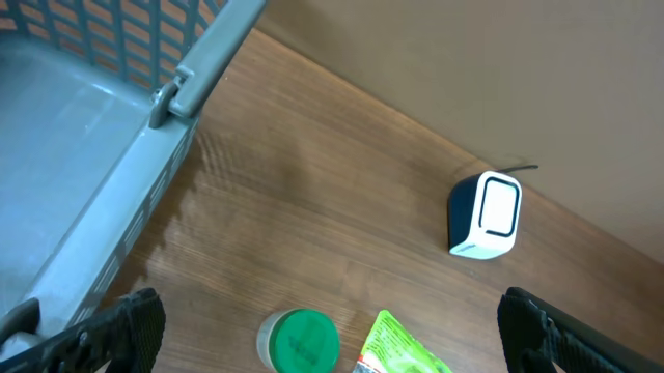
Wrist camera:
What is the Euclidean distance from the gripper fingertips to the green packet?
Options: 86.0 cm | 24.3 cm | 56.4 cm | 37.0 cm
37.0 cm
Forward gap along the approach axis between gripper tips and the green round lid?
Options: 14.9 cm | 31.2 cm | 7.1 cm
14.9 cm
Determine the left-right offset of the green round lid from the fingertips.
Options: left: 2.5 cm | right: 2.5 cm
left: 2.5 cm
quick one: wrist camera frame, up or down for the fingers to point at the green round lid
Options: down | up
down
